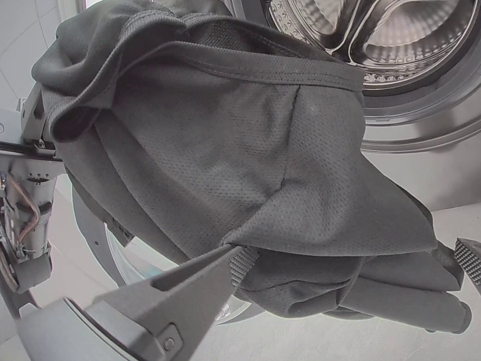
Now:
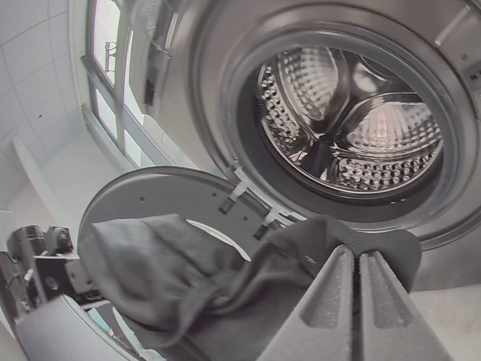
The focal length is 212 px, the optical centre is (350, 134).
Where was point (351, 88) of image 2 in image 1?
out of view
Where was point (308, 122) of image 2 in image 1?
[317, 37]
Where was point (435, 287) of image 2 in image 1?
[472, 200]
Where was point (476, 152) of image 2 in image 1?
out of view
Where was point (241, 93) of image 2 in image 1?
out of view
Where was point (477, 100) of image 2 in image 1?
out of view
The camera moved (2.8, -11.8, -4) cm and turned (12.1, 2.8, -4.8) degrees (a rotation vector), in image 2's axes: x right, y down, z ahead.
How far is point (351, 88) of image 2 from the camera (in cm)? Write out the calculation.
Match in image 1: out of view, so can't triangulate
Depth by eye ~ 51.5 cm
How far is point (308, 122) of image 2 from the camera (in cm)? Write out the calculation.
Match in image 1: (317, 37)
Lens distortion: too large to triangulate
Depth by eye ~ 62.2 cm
